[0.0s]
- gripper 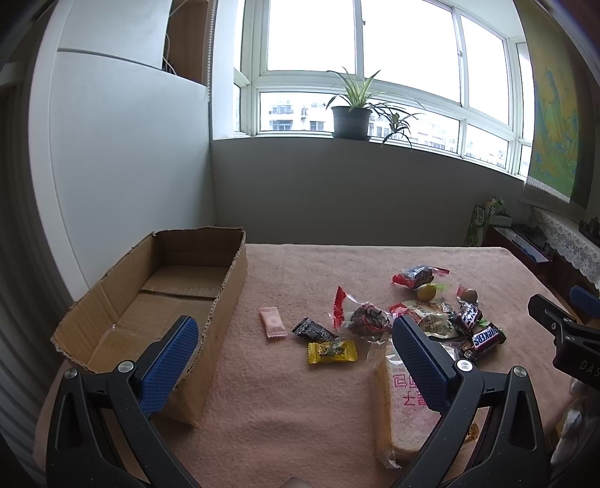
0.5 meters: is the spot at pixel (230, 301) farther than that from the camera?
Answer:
No.
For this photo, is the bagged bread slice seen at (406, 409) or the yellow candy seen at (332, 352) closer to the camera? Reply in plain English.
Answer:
Should be the bagged bread slice.
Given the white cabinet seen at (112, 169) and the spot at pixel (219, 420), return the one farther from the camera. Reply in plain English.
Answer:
It would be the white cabinet seen at (112, 169).
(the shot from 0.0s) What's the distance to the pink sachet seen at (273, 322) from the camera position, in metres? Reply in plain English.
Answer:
Estimated at 0.247 meters.
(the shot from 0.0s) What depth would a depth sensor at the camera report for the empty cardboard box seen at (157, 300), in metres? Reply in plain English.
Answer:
I'd say 0.266 meters.
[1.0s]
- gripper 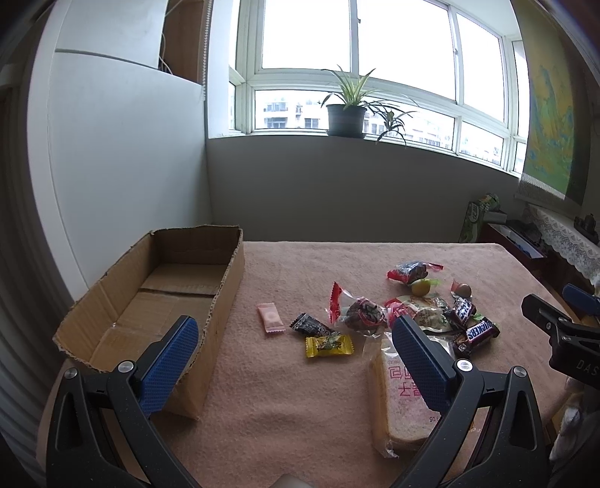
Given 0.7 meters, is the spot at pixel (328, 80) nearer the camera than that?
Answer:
No.
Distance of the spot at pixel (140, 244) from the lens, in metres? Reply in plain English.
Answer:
0.294 meters from the camera.
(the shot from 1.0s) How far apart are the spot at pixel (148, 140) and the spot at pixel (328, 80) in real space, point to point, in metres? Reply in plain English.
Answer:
They're about 1.282 meters apart.
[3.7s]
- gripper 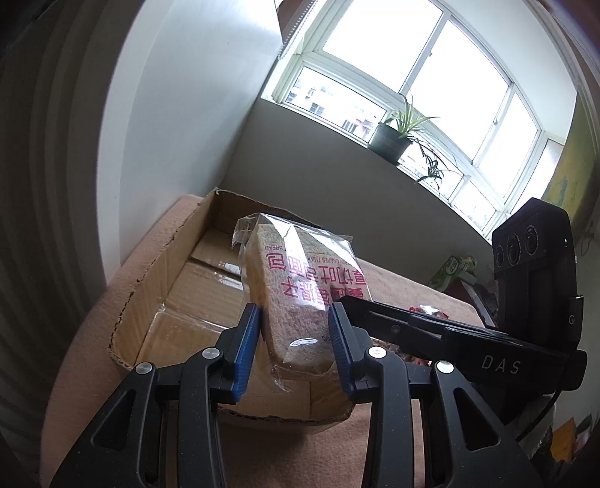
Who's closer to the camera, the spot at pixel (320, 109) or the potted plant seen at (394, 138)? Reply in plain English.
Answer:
The closer one is the potted plant seen at (394, 138).
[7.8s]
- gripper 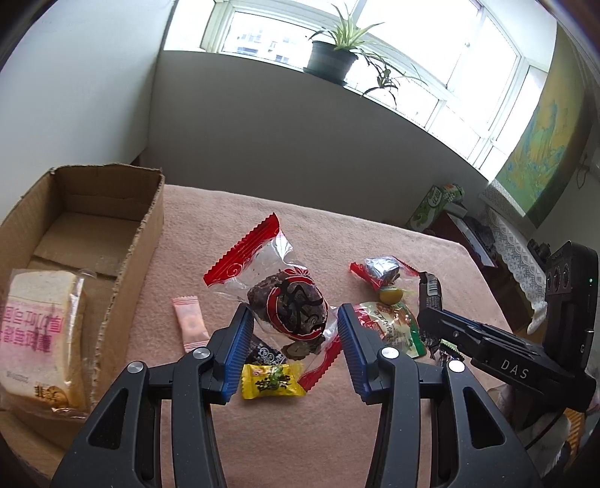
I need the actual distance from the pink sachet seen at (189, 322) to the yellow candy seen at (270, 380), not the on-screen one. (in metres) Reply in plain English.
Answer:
approx 0.076 meters
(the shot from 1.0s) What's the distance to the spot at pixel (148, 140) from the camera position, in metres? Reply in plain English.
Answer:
Close to 0.377 meters.
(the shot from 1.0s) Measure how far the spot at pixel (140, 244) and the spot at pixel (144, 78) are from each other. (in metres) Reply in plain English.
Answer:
0.348 meters
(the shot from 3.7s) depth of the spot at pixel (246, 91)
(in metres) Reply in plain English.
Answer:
That's 0.466 meters.
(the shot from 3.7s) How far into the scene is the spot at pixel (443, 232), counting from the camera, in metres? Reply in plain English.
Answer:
That's 0.908 meters.
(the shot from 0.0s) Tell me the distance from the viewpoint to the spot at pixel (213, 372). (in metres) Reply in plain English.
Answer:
Around 0.183 meters.
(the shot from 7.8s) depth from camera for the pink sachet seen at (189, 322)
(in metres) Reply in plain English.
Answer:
Approximately 0.159 meters.
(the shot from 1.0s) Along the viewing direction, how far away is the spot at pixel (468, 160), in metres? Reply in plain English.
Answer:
About 0.725 meters.
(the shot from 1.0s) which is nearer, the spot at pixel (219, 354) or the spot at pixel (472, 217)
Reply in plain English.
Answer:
The closer one is the spot at pixel (219, 354).
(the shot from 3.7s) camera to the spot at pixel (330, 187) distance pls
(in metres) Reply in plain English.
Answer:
Estimated at 0.793 meters.
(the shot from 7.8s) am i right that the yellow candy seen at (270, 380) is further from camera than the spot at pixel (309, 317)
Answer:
Yes.
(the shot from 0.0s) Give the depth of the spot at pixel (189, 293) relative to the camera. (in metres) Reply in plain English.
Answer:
The spot at pixel (189, 293) sits about 0.283 meters away.
